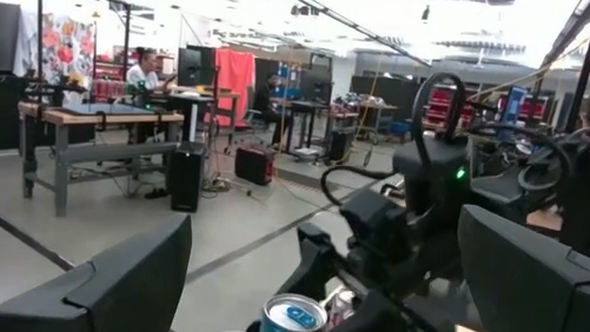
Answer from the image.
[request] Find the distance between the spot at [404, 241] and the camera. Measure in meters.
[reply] 0.327 meters
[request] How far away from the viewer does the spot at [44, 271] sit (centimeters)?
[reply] 227.5 centimeters
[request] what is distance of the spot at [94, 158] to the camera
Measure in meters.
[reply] 3.320 meters
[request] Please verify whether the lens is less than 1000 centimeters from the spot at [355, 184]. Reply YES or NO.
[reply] YES
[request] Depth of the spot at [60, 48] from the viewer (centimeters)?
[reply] 371.5 centimeters
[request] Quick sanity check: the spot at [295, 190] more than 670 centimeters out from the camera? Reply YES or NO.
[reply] NO
